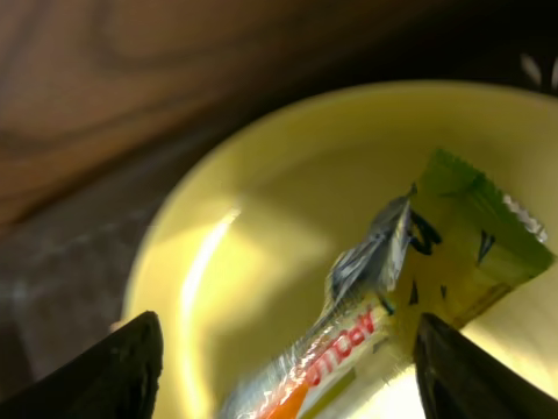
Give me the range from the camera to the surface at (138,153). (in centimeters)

Estimated at 15.3 centimeters.

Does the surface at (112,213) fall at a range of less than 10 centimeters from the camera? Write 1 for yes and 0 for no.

0

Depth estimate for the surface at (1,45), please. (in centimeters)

18.1 centimeters.

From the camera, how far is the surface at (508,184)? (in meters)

Approximately 0.098 meters.

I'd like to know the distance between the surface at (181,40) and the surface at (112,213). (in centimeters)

7.6 centimeters

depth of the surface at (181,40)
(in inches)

About 5.5 inches.

